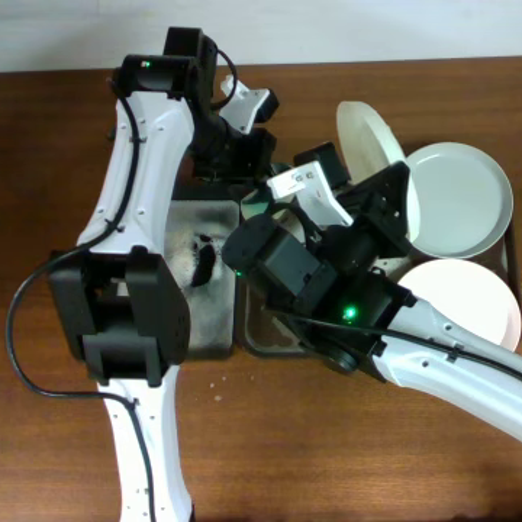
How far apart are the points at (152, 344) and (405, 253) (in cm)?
24.1
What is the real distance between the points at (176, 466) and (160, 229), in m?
0.250
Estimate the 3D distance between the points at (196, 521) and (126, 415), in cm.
17.7
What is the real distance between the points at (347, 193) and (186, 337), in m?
0.206
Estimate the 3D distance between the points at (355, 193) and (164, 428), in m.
0.290
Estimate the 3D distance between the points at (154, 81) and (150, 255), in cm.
19.8
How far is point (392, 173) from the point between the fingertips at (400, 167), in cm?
2.1
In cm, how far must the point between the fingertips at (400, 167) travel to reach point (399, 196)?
3.7
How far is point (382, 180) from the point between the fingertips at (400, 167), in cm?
4.1
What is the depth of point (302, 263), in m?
0.550
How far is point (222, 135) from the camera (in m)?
0.762
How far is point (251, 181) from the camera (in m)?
0.821
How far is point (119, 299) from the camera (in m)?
0.598
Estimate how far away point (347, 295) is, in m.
0.550
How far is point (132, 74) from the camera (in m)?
0.646
